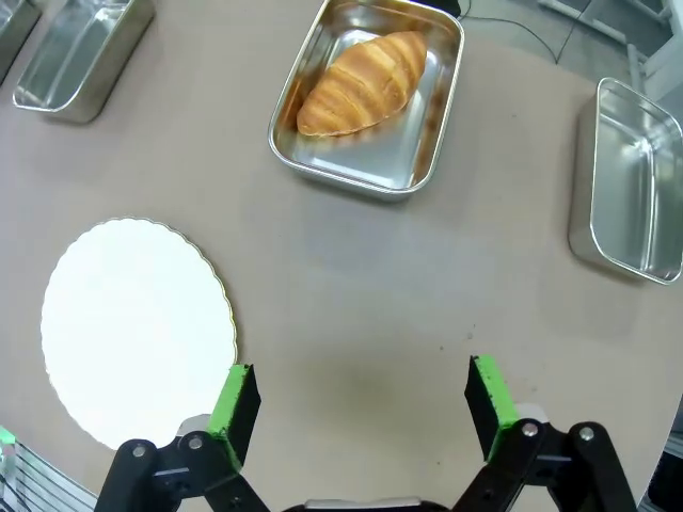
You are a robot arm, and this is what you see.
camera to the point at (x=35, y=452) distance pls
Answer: 12.1in
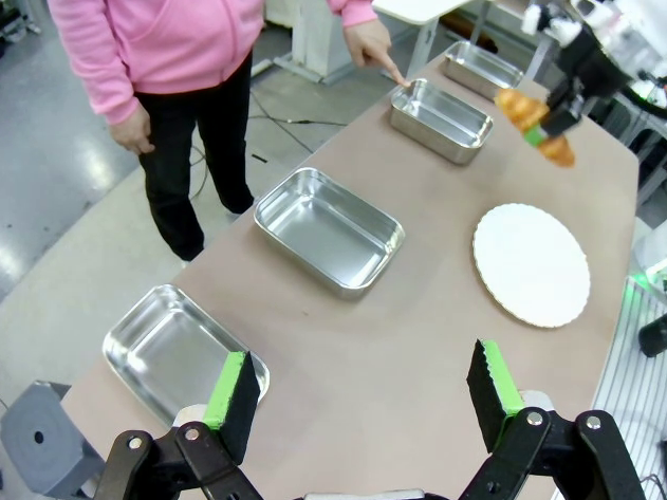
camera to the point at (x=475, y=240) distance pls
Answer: 22.1in
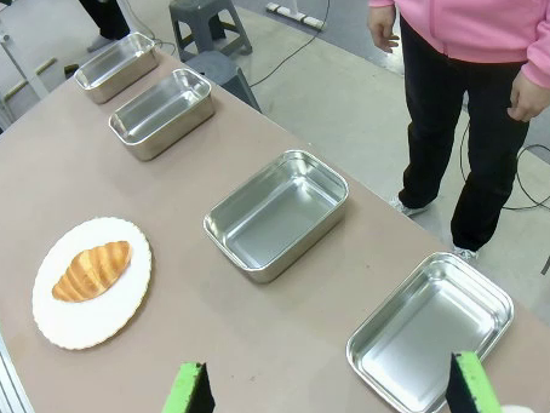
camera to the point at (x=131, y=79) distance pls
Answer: 35.6in
